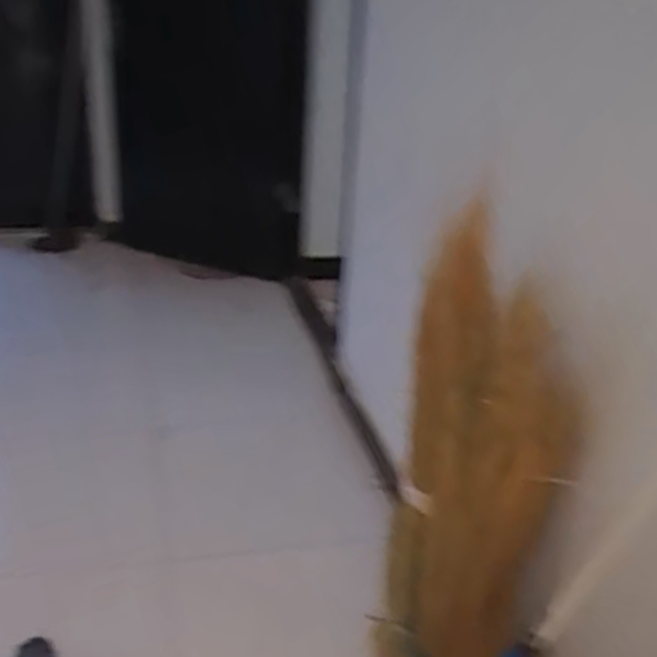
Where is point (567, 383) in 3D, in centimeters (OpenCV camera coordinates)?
(32.1, 7.3, 110.8)

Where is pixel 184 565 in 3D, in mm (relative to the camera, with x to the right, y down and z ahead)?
(-330, 541, 1851)

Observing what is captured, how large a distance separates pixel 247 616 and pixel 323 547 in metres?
0.232

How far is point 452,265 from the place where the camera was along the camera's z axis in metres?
1.439

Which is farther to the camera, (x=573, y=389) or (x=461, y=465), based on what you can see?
(x=461, y=465)

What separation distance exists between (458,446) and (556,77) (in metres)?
0.956

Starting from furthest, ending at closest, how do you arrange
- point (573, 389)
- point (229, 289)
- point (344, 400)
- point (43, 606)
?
point (229, 289) > point (344, 400) > point (43, 606) > point (573, 389)

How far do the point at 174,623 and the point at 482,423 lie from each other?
3.269ft

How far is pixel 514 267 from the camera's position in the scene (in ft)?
4.070

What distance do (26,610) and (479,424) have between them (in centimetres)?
115.5

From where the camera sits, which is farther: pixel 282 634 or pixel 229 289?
pixel 229 289

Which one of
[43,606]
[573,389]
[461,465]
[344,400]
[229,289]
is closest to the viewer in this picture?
[573,389]

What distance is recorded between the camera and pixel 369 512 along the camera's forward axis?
6.334 feet

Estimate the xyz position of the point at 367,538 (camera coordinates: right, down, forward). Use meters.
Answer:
(0.091, 0.489, 1.897)

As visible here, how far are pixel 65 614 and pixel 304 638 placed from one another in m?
0.540

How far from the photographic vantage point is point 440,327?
1376mm

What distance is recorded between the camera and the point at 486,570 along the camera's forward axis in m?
1.255

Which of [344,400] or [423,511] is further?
[344,400]

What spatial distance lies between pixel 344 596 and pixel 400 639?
1.460ft

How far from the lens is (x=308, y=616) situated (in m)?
1.857

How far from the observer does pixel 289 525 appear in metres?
1.909

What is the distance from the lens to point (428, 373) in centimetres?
138.4

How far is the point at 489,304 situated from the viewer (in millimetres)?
1253
